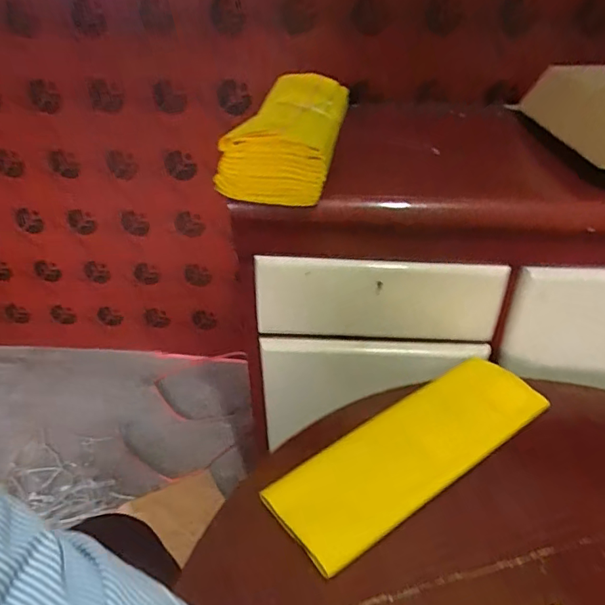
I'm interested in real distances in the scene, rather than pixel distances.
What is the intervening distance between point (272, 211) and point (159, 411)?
88.2 centimetres

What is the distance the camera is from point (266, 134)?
56.2 cm

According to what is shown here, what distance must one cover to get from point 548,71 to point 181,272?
946 millimetres

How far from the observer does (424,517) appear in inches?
19.52

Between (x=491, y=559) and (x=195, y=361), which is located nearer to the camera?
(x=491, y=559)

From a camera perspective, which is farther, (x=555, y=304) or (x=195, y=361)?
(x=195, y=361)

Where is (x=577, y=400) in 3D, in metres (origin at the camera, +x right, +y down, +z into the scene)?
(0.368, 0.131, 0.664)

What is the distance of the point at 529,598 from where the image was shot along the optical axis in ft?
1.433

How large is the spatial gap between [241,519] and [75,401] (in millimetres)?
986

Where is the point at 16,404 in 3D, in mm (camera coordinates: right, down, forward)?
(-768, 273, 1332)

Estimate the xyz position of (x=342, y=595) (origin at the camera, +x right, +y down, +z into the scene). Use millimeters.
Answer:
(35, 257, 436)

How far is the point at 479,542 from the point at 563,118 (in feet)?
2.372

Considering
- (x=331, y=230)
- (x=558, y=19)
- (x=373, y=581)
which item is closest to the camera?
(x=373, y=581)

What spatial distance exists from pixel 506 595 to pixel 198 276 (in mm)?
1053

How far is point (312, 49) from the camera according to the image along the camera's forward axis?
1.029 meters

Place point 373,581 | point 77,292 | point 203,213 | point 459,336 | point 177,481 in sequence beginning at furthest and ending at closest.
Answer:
point 77,292 → point 203,213 → point 177,481 → point 459,336 → point 373,581

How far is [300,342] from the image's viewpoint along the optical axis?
0.754 meters

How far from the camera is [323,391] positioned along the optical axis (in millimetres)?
798

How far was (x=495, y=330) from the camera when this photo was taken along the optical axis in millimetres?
714

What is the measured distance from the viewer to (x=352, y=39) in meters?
1.094

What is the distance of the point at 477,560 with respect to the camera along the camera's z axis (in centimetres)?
46.4

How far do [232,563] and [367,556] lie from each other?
4.92 inches

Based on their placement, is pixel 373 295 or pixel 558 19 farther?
pixel 558 19
